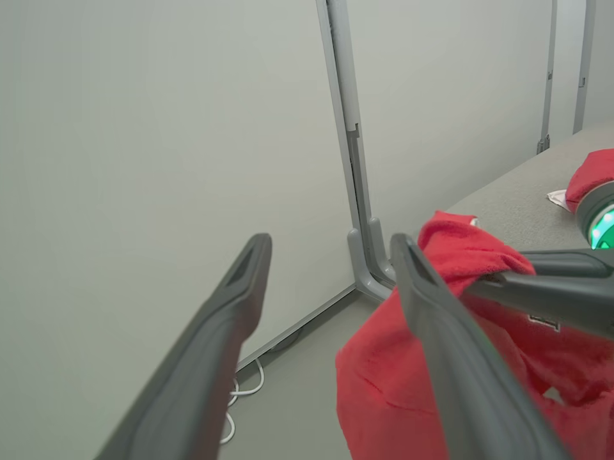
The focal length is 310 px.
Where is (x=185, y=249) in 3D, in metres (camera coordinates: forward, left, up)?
(0.592, 0.218, -0.035)

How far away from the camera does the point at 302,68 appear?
61.5 cm

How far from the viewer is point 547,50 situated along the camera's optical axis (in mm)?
1089

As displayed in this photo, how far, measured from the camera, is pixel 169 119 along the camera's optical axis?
0.521 m

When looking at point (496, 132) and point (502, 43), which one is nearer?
point (502, 43)

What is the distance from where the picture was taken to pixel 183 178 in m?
0.557

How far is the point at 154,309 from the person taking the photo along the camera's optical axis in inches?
23.28

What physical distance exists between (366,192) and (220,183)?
0.378m

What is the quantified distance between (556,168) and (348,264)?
52.2 centimetres

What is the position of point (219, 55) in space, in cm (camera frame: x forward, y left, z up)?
(53.0, 14.8, 29.7)

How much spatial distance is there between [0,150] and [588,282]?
61.0cm

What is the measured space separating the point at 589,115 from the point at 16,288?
5.764ft

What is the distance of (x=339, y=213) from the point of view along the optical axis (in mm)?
772

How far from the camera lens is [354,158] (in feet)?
2.466

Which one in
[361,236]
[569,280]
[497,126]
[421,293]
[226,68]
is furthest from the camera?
[497,126]

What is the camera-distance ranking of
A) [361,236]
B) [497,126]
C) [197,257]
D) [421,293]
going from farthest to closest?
[497,126]
[361,236]
[197,257]
[421,293]

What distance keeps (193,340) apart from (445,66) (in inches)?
38.88

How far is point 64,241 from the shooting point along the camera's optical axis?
19.36 inches

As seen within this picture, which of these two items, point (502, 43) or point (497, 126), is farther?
point (497, 126)

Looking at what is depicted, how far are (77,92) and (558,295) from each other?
1.899ft

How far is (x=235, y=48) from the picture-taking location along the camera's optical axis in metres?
0.541

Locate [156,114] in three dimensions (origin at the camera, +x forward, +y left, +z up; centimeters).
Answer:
(50.9, 23.6, 18.4)

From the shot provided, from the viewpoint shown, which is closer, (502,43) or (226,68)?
(226,68)
